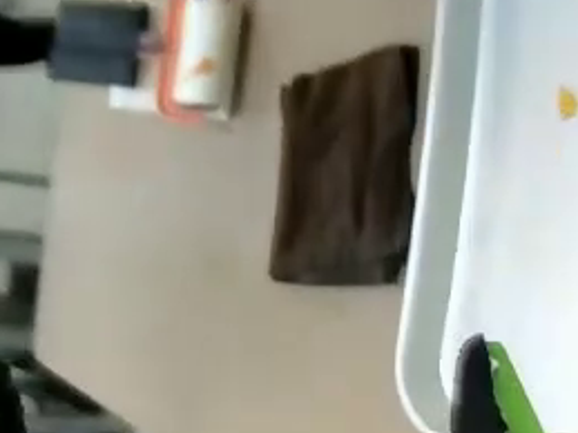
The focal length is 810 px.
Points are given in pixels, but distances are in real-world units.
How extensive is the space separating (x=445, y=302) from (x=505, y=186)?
8.2 cm

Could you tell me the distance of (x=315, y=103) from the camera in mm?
630

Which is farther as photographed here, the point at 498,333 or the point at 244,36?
the point at 244,36

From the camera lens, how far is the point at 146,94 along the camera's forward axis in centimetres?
75.3

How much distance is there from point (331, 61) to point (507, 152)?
0.200 metres

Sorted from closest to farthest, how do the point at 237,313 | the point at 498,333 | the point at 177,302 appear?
the point at 498,333, the point at 237,313, the point at 177,302

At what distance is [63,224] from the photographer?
107.5cm

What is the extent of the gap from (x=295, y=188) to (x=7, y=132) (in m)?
3.936

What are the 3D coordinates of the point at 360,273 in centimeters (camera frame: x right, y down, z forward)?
(5.1, 4.0, 57.4)

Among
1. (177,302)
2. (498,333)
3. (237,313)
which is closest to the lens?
(498,333)

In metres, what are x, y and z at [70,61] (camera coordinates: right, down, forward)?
(-0.206, -0.145, 0.740)

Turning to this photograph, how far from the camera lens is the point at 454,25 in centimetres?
50.1

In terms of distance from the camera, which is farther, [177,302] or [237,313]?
[177,302]

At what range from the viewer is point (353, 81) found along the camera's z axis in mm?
596

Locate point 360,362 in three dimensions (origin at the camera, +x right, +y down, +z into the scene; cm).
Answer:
(5.2, 10.5, 58.0)

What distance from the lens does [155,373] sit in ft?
2.697

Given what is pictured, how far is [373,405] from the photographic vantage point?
0.563 meters

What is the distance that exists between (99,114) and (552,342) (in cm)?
72.5

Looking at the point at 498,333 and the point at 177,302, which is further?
the point at 177,302

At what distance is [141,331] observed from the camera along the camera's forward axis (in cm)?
85.7

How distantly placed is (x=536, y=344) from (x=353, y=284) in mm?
164

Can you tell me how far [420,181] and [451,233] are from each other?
0.038m

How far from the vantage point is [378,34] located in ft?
1.952
